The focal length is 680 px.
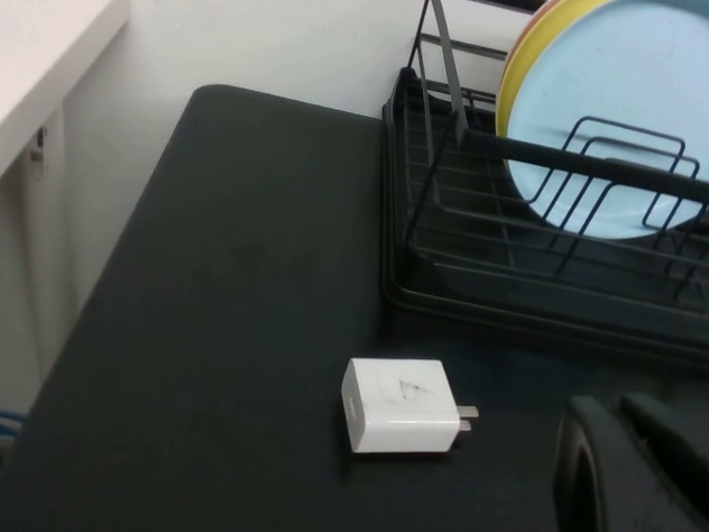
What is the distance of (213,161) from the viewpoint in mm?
561

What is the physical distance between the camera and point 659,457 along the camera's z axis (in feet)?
0.299

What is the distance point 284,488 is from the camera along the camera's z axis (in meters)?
0.334

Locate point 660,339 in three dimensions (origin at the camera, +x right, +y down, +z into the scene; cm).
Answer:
(21.4, 5.2, 48.0)

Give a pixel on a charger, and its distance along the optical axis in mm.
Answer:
(398,407), 355 mm

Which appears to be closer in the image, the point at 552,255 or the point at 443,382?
the point at 443,382

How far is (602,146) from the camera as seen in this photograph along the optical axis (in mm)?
523

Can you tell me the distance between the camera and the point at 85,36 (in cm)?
58.2

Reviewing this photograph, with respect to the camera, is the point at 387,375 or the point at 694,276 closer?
the point at 387,375

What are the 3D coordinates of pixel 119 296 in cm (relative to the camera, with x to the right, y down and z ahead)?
(-14.3, 1.9, 41.4)

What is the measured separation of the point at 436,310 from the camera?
46.4 centimetres

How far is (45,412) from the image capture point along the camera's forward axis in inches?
13.33

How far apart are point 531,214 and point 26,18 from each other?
45.6 centimetres

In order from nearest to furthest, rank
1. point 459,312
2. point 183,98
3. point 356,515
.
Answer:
point 356,515, point 459,312, point 183,98

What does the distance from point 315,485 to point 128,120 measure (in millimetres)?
498

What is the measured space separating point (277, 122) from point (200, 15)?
123 mm

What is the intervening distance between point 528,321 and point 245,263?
199 millimetres

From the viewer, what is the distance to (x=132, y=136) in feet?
2.349
